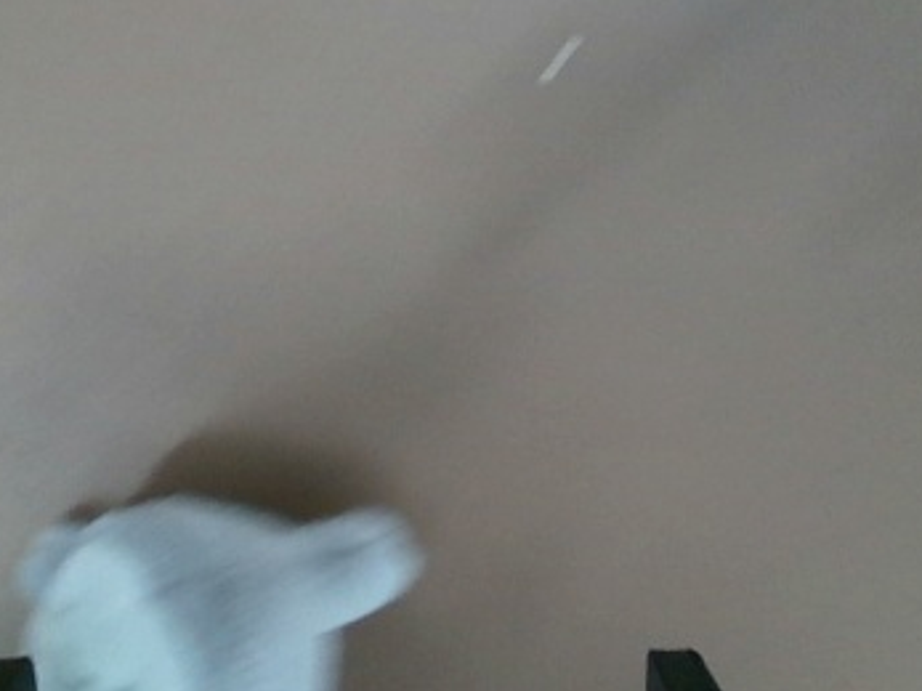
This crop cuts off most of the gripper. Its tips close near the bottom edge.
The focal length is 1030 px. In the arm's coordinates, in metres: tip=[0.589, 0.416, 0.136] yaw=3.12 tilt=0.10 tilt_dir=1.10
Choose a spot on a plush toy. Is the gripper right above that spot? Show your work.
Plush toy: pixel (184, 612)
Where the gripper would land: (391, 404)
Gap right in the picture ≈ -0.048 m
Gap up in the picture ≈ -0.034 m
Picture right, in the arm's axes = (cos(yaw), sin(yaw)) = (cos(3.12), sin(3.12)) = (-1.000, 0.022)
Picture up, in the arm's axes = (-sin(yaw), cos(yaw)) = (-0.022, -1.000)
Move = gap right × picture right + gap up × picture up = -0.048 × (-1.000, 0.022) + (-0.034) × (-0.022, -1.000) = (0.049, 0.033) m
Goal = tip + move = (0.589, 0.416) + (0.049, 0.033) = (0.638, 0.449) m
Length of the move = √(0.049² + 0.033²) = 0.059 m
Lined up (within 0.02 m)? 0.059 ≥ 0.02, so no
